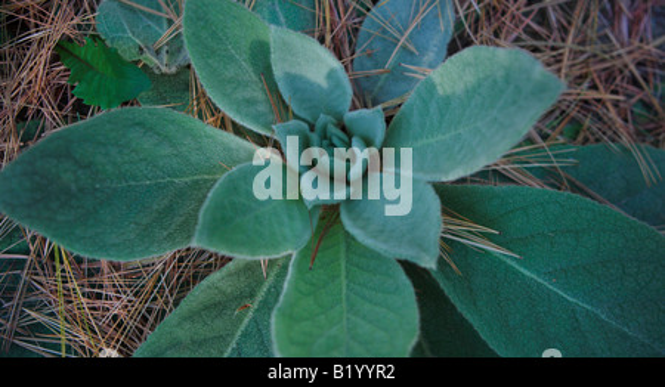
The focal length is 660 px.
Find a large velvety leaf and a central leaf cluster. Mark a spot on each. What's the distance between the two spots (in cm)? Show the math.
Large velvety leaf: pixel (472, 111), depth ≈ 40.2 cm
Central leaf cluster: pixel (333, 146), depth ≈ 47.9 cm
Offset in the image plane ≈ 8.6 cm
Depth offset = 47.9 − 40.2 = 7.7 cm
Distance = √(offset in the image plane² + depth offset²) = √(8.6² + 7.7²) = 11.5 cm
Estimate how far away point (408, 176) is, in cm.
44.0
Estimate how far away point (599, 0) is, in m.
0.624
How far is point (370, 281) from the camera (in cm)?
44.3
